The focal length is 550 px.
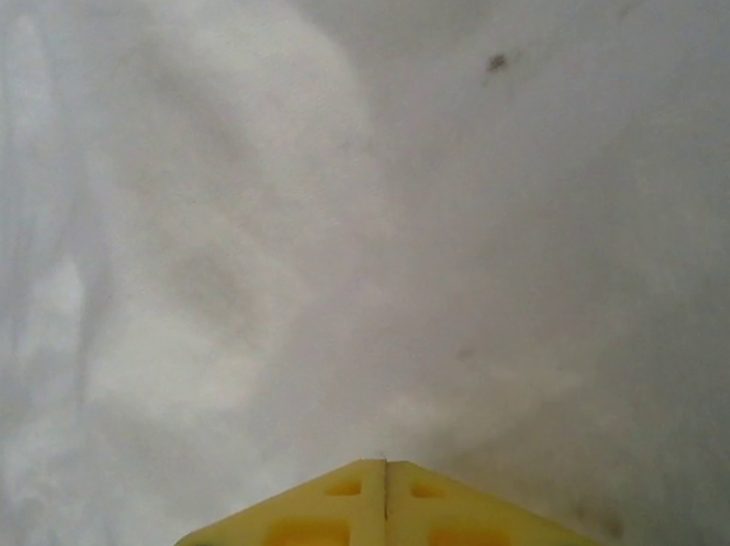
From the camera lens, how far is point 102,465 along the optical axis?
0.599ft

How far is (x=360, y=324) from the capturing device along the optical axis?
0.100m

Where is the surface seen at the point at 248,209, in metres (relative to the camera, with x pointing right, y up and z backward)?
(-0.023, 0.013, -0.112)

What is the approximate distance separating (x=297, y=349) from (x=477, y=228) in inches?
1.89

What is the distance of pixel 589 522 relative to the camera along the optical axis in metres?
0.080

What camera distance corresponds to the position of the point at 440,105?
0.082m

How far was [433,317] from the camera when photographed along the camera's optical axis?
90mm

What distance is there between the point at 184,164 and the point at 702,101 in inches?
3.89

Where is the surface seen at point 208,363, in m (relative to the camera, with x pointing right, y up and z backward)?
(-0.038, -0.022, -0.132)

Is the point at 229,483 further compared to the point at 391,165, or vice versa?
the point at 229,483

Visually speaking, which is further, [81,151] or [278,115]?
[81,151]

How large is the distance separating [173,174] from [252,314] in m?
0.037

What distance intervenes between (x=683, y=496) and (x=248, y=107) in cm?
9.6

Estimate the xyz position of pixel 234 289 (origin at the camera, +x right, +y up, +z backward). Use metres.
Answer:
(-0.028, -0.004, -0.121)

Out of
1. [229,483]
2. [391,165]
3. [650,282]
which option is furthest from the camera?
[229,483]

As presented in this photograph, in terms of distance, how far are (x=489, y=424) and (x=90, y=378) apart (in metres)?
0.138

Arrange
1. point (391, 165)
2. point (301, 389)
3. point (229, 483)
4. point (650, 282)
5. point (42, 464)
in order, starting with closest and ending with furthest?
point (650, 282), point (391, 165), point (301, 389), point (229, 483), point (42, 464)

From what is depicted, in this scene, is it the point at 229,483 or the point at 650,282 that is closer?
the point at 650,282

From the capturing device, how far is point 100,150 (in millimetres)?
143

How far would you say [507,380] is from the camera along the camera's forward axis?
8.4 centimetres

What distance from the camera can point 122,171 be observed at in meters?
0.139

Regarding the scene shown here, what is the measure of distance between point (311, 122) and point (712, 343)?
0.070 meters

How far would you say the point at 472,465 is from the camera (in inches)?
3.58
